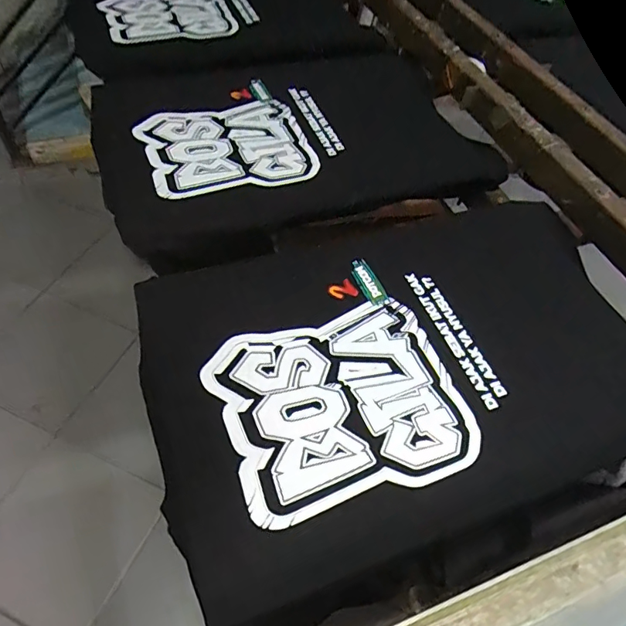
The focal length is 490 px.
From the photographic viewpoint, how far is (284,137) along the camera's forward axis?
81.3 cm

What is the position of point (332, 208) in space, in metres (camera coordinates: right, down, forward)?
(0.032, -0.171, 0.792)

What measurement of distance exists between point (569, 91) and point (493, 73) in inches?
5.97

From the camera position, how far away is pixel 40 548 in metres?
1.238

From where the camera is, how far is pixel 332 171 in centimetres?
79.0

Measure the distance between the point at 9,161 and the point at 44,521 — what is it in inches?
51.45

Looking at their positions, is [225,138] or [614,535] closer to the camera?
[614,535]

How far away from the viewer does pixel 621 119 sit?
37.03 inches

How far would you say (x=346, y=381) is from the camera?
0.560 m

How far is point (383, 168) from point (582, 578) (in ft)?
2.024

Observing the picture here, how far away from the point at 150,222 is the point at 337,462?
45.1cm

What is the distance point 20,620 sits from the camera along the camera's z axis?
1.153 metres

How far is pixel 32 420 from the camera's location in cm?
142.7

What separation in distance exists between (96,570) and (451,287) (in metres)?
1.185

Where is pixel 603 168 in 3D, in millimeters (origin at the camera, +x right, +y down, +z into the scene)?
(478, -239, 800)

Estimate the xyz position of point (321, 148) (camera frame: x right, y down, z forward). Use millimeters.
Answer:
(14, -274, 809)

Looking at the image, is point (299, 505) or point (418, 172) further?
point (418, 172)

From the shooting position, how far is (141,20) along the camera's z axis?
3.115 feet

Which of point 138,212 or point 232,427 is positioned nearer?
point 232,427

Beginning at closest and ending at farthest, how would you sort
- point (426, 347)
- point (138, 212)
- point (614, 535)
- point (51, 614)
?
point (614, 535) → point (426, 347) → point (138, 212) → point (51, 614)

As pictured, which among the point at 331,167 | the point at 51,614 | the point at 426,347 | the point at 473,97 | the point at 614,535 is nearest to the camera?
the point at 614,535

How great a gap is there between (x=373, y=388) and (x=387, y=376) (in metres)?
0.024

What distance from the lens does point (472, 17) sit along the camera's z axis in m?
1.056
